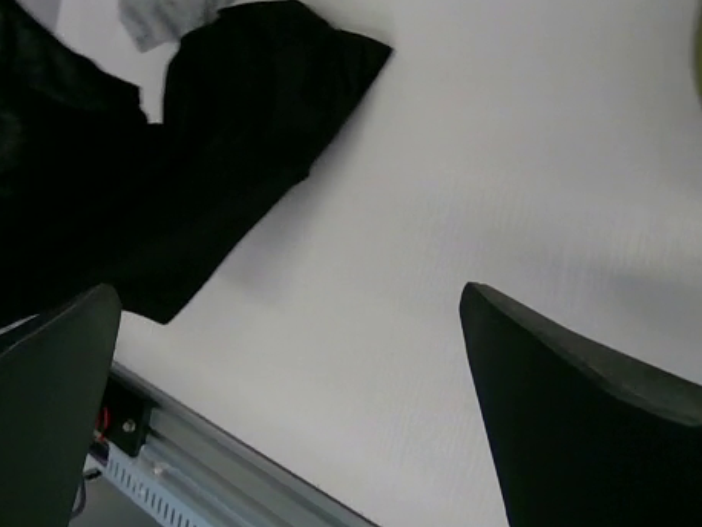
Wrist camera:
Tell me the along-axis distance from the gripper's tips to the black garment at (57, 195). [mm]
Answer: The forward distance from the fingertips along the gripper's pointing direction to the black garment at (57, 195) is 185 mm.
left or right to line up w/ the black garment at (57, 195)?
Answer: In the photo, the black garment at (57, 195) is found to the left of the gripper.
